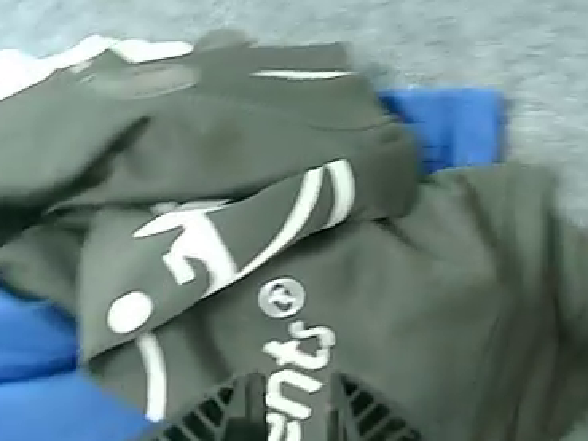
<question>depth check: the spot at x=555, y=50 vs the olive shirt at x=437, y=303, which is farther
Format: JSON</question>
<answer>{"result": "spot at x=555, y=50"}</answer>
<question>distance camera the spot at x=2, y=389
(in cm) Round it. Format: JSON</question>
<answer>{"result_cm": 20}</answer>
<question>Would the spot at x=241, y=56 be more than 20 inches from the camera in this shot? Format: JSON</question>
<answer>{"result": false}</answer>
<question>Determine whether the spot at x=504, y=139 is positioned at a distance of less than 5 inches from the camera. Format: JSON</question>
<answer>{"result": false}</answer>
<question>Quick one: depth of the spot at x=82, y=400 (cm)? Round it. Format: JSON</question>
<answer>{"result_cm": 21}</answer>
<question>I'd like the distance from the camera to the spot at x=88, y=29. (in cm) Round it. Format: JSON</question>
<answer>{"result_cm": 35}</answer>
